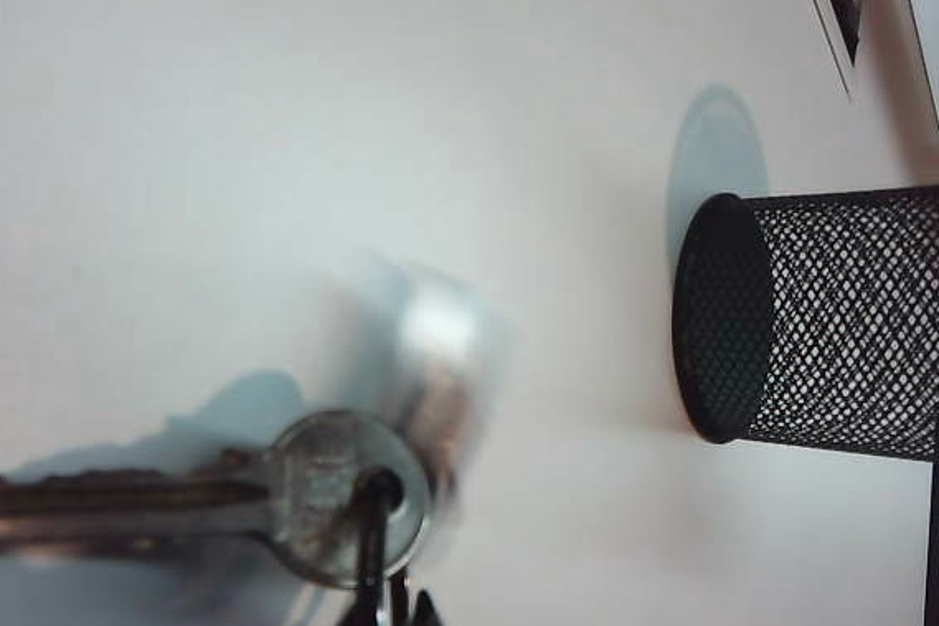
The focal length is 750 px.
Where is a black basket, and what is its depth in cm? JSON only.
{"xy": [825, 309], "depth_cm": 22.7}
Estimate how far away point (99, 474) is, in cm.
9.2
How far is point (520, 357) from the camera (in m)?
0.161
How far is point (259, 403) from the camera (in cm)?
11.0
